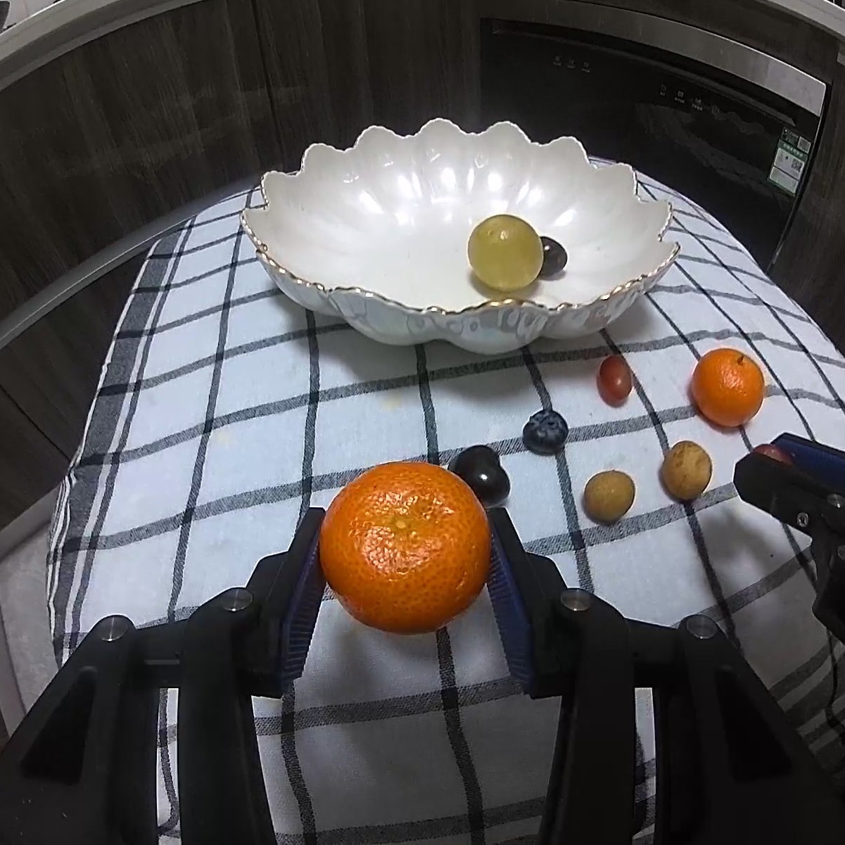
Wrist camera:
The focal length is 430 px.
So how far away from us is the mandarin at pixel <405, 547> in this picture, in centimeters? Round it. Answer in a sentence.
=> Relative to the camera, the mandarin at pixel <405, 547> sits at a depth of 9 centimeters.
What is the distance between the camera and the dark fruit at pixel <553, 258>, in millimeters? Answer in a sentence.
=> From where the picture was taken, the dark fruit at pixel <553, 258> is about 264 millimeters away.
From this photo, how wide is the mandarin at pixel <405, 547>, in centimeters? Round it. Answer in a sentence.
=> To grasp the mandarin at pixel <405, 547>, the gripper must open about 4 centimeters.
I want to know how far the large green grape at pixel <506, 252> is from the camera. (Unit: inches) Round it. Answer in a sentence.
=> In camera coordinates, the large green grape at pixel <506, 252> has a depth of 9 inches.
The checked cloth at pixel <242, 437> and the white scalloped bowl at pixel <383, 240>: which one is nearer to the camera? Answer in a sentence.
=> The checked cloth at pixel <242, 437> and the white scalloped bowl at pixel <383, 240> differ in depth, and the closer of them is the checked cloth.
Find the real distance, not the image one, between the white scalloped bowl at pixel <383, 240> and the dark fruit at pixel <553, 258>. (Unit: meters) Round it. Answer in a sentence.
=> The distance separating the white scalloped bowl at pixel <383, 240> and the dark fruit at pixel <553, 258> is roughly 0.13 meters.
